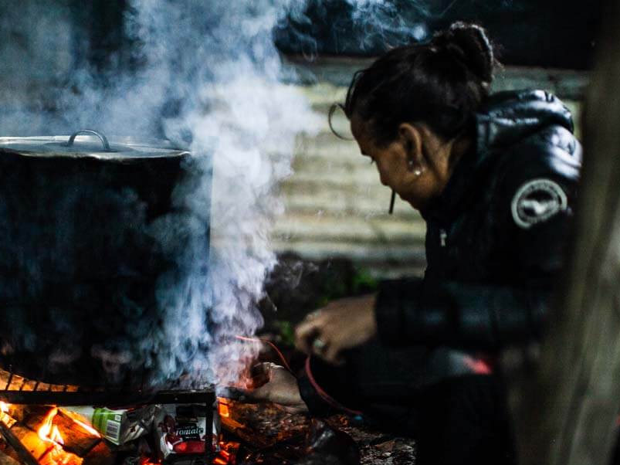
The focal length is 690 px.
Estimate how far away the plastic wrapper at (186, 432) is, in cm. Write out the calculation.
Edges: (155, 426), (219, 426)
True size ~ 31.2 cm
Size in pixels = 219 - 155 = 64 px
Depth = focal length * true size / size in pixels = 690 * 31.2 / 64 = 336.4 cm
